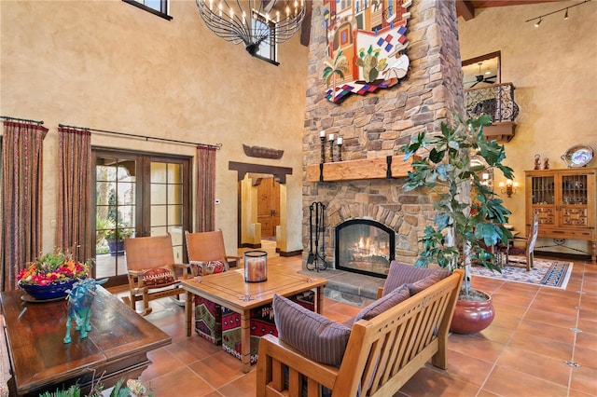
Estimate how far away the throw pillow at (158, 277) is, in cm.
380.9
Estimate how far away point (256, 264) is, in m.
3.176
